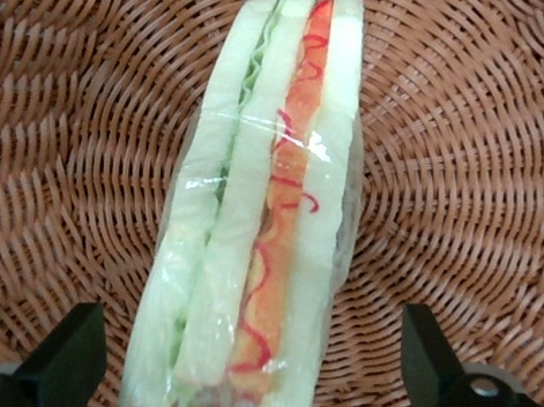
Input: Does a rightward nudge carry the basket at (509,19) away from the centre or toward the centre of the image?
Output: Away from the centre
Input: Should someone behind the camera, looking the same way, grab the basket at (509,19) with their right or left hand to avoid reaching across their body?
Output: Right
